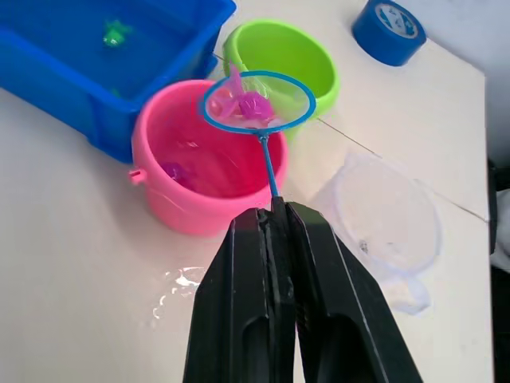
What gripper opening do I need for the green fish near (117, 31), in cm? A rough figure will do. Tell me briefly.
2 cm
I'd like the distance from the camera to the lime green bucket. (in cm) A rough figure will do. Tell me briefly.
Roughly 33 cm from the viewpoint.
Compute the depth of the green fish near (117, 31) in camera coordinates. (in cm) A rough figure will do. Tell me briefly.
Roughly 33 cm.
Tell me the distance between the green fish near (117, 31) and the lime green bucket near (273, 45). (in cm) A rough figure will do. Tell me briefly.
Best guess: 17 cm.
